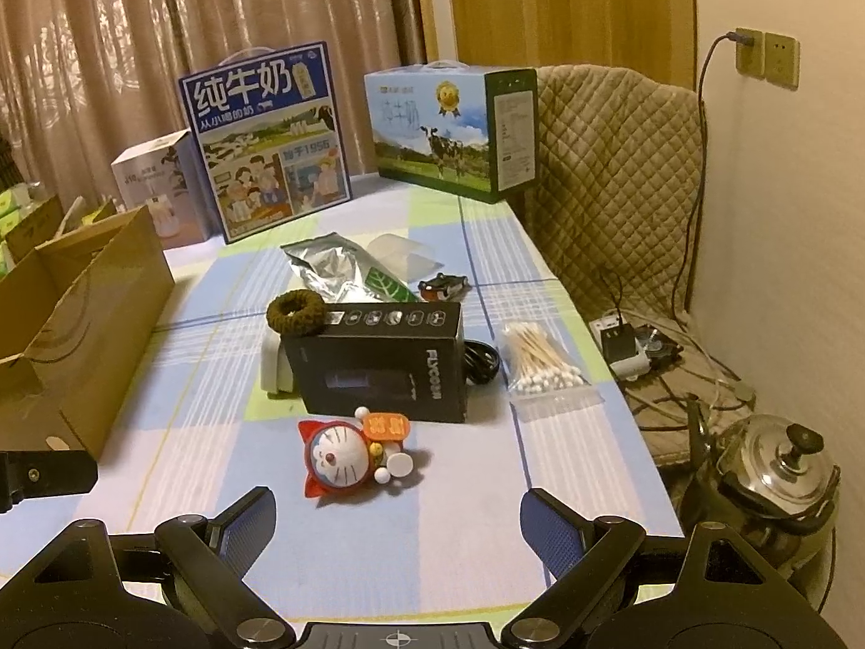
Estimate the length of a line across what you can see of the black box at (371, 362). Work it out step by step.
True span ≈ 13.0 cm
Edges: (288, 362), (465, 362)
Apparent span = 465 − 288 = 177 px
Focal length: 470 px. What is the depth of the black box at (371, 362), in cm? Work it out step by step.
Distance from the camera = focal length × true span ÷ apparent span = 470 × 13.0 ÷ 177 = 34.5 cm
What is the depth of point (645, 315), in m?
0.906
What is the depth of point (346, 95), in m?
1.413
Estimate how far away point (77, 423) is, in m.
0.343
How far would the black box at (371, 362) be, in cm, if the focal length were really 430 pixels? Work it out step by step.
Distance from the camera = focal length × true span ÷ apparent span = 430 × 13.0 ÷ 177 = 31.6 cm
